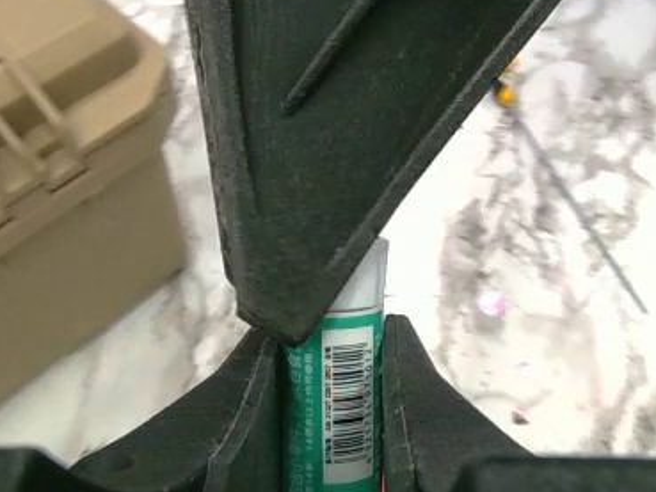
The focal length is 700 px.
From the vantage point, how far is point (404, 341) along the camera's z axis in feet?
0.41

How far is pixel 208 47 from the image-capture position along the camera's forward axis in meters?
0.11

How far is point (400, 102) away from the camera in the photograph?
118 millimetres

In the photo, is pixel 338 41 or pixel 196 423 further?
pixel 338 41

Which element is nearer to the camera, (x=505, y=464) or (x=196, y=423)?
(x=505, y=464)

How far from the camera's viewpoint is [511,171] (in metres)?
0.54

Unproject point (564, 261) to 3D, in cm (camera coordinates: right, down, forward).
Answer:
(17.0, 1.2, 49.1)

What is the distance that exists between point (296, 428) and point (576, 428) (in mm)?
385

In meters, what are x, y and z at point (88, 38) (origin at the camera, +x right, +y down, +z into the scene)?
(-0.106, -0.092, 0.313)

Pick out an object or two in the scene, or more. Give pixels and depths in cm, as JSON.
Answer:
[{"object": "black barcode", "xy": [351, 405], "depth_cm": 9.6}]

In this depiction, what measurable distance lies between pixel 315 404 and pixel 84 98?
25.8 cm

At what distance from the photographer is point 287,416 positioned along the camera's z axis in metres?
0.09

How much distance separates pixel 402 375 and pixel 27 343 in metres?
0.36

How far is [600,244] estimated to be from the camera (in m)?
0.50

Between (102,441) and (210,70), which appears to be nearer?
(210,70)

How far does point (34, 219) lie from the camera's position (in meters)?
0.32

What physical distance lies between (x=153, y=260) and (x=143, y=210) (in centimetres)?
5.3

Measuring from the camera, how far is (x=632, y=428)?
1.392 feet
